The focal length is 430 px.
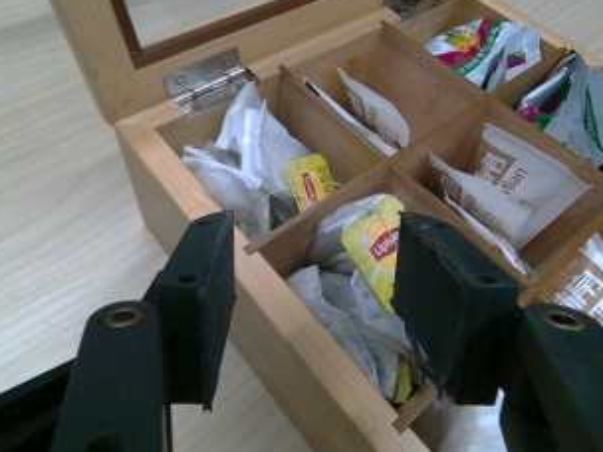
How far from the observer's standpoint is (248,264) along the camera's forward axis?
0.472 feet

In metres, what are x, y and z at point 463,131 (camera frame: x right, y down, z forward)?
(0.076, -0.044, 0.205)

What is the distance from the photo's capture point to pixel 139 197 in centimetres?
20.6

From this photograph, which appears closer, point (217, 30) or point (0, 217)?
point (217, 30)

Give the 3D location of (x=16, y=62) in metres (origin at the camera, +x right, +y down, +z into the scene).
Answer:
(-0.201, -0.115, 0.292)

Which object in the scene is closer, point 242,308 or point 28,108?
point 242,308

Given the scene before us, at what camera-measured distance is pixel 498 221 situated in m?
0.195

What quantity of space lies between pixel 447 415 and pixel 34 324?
0.183 m

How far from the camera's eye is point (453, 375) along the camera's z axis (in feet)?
0.261

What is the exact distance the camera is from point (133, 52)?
0.167 m

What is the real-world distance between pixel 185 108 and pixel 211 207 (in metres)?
0.055

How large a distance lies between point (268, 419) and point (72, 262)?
12.6 cm

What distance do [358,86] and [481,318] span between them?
0.547 feet

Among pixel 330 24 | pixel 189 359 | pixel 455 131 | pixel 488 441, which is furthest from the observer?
pixel 330 24

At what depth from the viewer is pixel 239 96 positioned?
0.616 feet

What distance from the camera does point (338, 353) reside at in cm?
13.1

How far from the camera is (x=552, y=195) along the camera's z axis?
19.6 centimetres

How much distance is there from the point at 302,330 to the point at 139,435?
88 millimetres

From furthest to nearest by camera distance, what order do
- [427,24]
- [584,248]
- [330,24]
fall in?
1. [427,24]
2. [330,24]
3. [584,248]

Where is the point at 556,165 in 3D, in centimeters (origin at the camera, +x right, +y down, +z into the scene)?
(10.8, -2.6, 18.6)

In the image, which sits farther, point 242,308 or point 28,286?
point 28,286

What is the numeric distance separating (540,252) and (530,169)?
0.047 meters

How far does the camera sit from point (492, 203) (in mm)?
189
